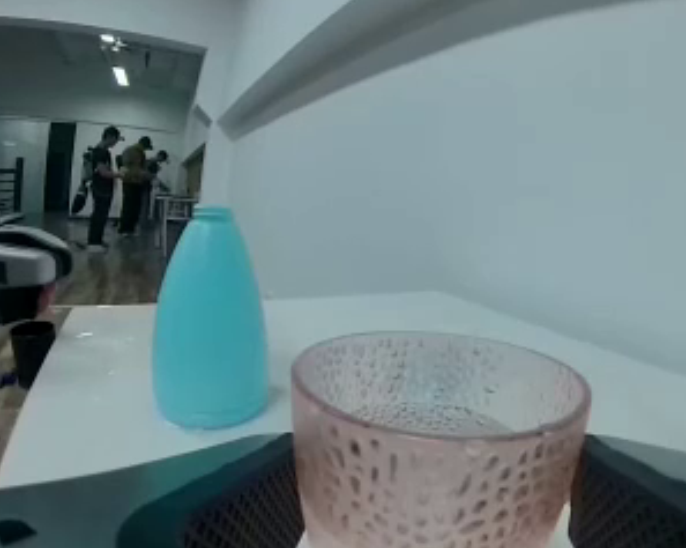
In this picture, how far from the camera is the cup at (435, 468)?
Roughly 2.3 inches from the viewpoint.
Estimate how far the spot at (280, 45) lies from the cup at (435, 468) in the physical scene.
Roughly 66.6 inches in a straight line.
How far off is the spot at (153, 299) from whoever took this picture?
Roughly 111.1 inches from the viewpoint.
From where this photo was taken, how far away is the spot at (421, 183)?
Around 31.6 inches.
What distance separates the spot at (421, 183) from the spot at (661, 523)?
They're about 32.2 inches apart.
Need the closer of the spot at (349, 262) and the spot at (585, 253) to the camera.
The spot at (585, 253).
